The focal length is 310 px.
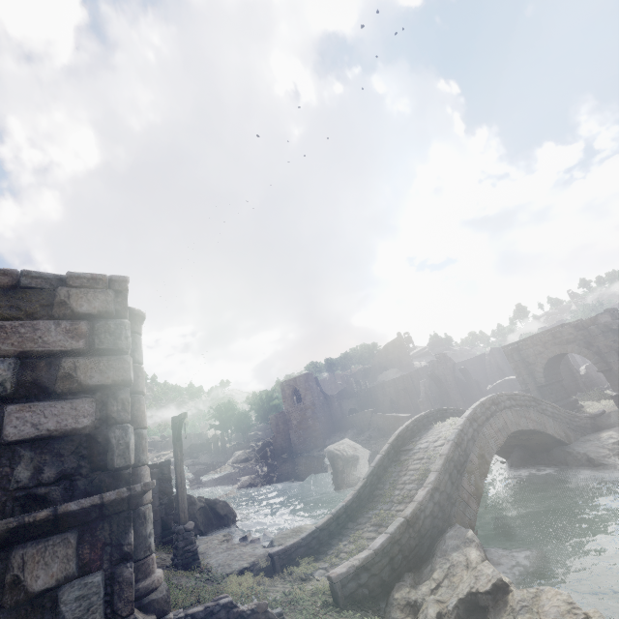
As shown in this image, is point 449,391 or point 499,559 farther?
point 449,391

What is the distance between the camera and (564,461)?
14773 millimetres

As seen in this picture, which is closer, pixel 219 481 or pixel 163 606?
pixel 163 606

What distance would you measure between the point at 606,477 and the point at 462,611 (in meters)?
11.9

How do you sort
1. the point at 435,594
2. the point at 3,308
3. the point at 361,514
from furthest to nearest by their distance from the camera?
the point at 361,514, the point at 435,594, the point at 3,308

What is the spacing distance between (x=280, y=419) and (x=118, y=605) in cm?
5163

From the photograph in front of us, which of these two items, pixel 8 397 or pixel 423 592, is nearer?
pixel 8 397

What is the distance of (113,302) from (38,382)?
1.73 metres

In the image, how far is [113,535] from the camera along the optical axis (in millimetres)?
4434

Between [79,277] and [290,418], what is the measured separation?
4862 centimetres

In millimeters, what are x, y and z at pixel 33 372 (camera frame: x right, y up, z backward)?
(-4210, -966, -4719)

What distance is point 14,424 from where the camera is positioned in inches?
172

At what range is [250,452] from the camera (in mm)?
58094

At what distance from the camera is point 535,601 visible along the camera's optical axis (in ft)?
18.4

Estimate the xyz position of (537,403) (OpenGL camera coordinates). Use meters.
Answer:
(11.26, -4.66, -15.30)

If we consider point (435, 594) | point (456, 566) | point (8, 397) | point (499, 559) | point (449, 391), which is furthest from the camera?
point (449, 391)

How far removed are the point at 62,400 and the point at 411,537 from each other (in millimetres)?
9472

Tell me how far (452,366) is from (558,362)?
13.9m

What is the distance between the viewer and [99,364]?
17.1 feet

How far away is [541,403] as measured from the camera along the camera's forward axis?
15477 mm

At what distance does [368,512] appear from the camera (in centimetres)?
1196

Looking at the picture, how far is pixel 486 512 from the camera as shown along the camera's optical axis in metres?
15.1

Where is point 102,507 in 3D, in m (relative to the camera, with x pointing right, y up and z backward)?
(-2.96, -2.82, -4.42)
